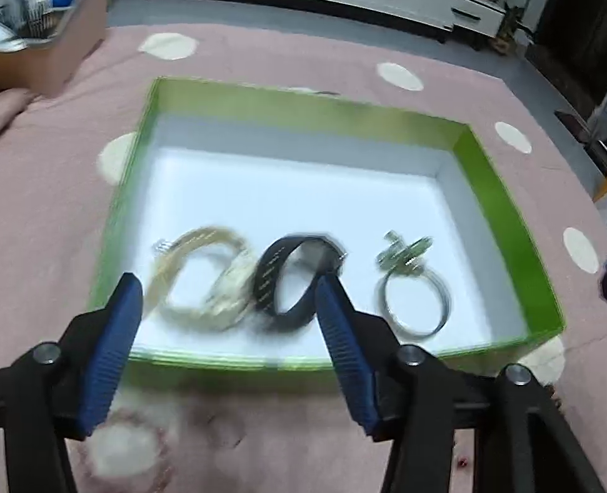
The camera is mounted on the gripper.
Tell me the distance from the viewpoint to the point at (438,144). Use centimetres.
33.1 cm.
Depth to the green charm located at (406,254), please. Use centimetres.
29.0 cm.
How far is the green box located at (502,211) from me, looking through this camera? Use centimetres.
27.7 cm.
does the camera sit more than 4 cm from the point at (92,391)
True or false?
True.
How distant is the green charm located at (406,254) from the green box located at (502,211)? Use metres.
0.087 m.
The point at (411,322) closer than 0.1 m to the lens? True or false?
False.
